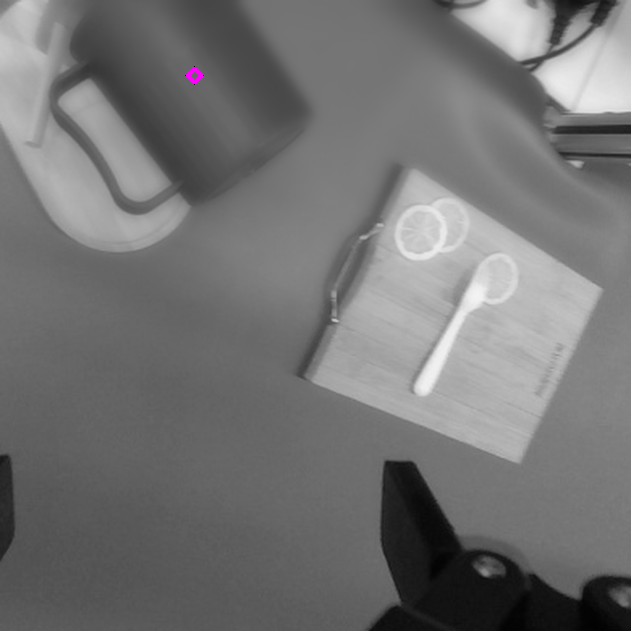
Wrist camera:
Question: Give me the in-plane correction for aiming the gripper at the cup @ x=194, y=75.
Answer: 0.009 metres to the left, 0.131 metres up

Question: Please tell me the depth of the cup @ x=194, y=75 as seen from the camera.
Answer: about 0.273 metres

